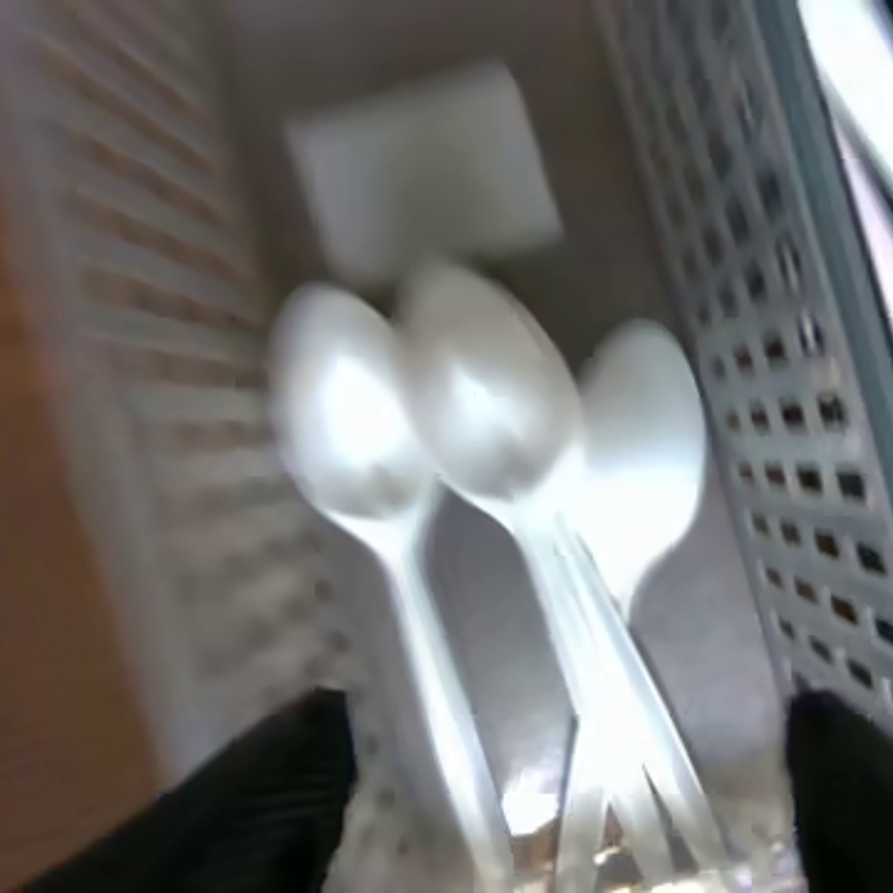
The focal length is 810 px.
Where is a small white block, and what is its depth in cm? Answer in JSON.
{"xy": [417, 159], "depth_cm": 21.1}
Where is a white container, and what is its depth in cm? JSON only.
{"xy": [752, 373], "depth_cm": 17.5}
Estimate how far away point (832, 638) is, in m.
0.171
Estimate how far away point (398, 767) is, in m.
0.215
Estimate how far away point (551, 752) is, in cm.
21.6
